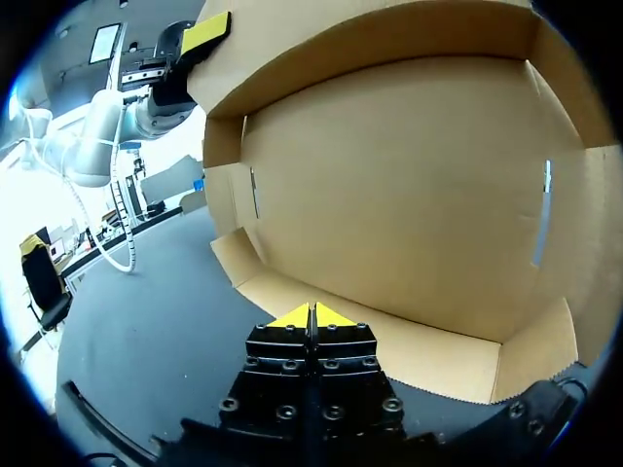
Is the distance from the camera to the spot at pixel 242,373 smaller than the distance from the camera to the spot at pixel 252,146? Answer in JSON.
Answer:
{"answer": true}
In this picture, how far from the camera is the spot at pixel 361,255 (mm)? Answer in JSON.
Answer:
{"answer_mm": 109}
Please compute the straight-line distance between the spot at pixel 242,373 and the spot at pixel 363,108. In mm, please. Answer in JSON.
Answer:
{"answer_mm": 125}
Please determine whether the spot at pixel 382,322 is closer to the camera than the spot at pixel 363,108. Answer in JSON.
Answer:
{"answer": false}
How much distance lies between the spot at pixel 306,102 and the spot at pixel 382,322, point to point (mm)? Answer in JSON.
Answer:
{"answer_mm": 133}
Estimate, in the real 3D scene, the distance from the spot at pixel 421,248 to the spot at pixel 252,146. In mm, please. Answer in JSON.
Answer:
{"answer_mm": 137}
